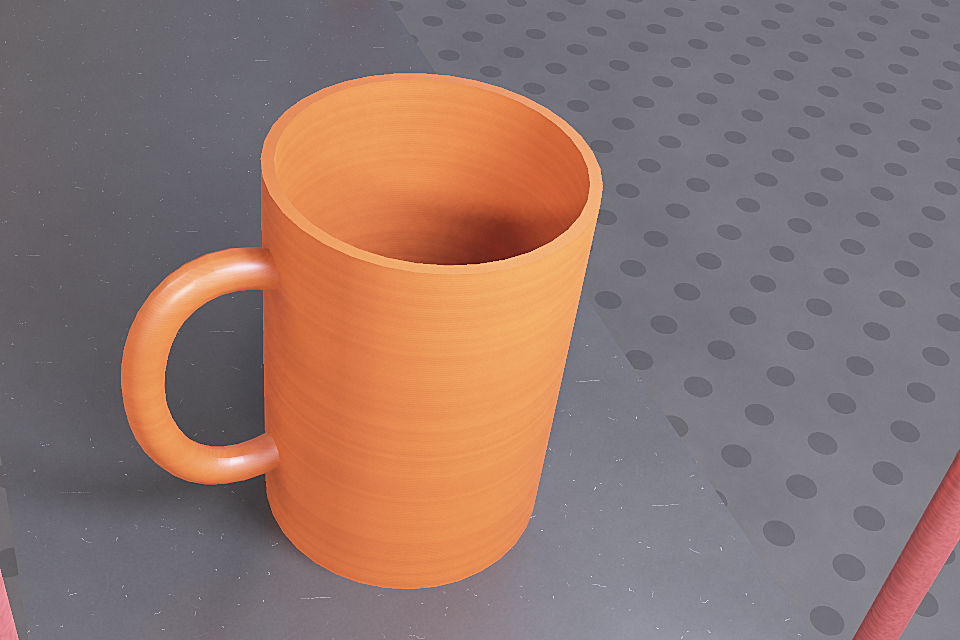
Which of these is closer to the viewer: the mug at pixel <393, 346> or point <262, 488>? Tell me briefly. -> It's the mug at pixel <393, 346>.
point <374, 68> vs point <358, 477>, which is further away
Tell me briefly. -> Point <374, 68> sits farther back.
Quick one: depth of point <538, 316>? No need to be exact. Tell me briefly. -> Close to 274 millimetres.
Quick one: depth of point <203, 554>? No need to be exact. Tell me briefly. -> Looks like 329 millimetres.
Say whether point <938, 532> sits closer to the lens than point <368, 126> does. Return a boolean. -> True
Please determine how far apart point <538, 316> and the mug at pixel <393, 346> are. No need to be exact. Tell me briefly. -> Best guess: 34 millimetres.
